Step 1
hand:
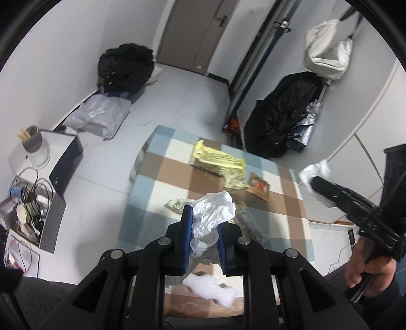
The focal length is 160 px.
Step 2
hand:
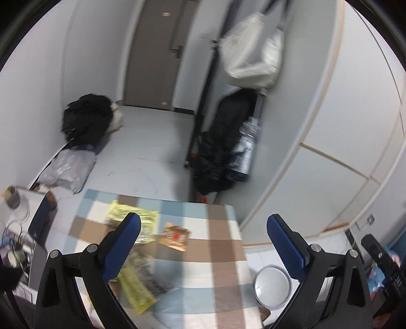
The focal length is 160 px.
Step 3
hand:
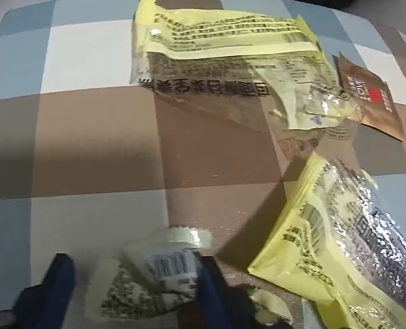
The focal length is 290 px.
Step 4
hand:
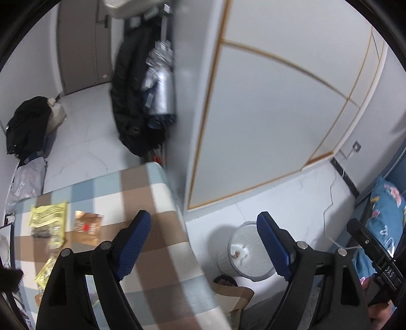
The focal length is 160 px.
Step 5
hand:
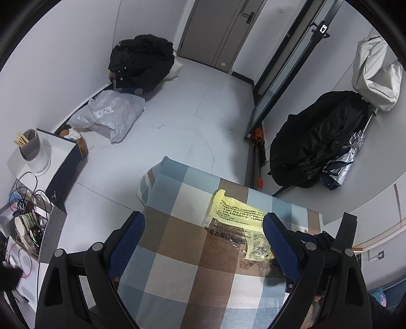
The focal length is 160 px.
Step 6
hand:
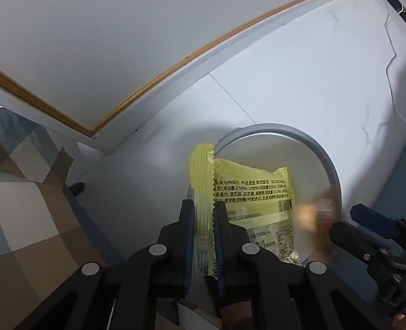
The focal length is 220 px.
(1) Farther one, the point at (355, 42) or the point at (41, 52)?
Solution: The point at (355, 42)
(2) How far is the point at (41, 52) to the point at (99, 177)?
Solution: 35.1 cm
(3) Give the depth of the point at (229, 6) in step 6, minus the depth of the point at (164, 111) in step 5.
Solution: -69.9 cm
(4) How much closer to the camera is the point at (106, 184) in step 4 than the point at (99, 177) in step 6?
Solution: 17.7 cm
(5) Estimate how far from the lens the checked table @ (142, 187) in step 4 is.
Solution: 28.8 cm
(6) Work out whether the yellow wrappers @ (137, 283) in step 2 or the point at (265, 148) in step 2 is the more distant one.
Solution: The point at (265, 148) in step 2
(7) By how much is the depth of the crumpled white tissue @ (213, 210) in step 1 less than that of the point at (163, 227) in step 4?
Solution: 13.5 cm
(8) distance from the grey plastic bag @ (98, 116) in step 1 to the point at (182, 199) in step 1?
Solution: 78.7 cm
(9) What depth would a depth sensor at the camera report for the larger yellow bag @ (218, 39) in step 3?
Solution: 17.6 cm
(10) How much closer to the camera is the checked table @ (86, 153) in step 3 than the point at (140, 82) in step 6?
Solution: 21.1 cm
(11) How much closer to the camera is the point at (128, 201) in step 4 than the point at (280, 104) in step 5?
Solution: 66.3 cm
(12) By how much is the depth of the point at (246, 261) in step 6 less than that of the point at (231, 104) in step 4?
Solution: 21.2 cm
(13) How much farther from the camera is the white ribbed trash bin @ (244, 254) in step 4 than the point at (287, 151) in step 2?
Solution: 22.3 cm
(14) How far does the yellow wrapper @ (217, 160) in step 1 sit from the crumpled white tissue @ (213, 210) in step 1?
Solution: 25.2 cm
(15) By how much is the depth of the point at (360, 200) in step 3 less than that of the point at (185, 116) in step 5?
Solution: 88.3 cm
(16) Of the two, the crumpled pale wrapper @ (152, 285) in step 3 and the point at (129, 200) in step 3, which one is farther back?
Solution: The point at (129, 200) in step 3
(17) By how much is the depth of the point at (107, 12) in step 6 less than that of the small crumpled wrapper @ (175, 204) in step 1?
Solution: 9.8 cm
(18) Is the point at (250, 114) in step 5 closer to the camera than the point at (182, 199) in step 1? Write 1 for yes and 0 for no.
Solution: 0
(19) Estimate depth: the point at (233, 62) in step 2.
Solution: 38.0 cm
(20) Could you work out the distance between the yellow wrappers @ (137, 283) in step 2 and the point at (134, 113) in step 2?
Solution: 218.1 cm
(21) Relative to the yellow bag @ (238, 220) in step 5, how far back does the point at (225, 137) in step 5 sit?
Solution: 79.3 cm
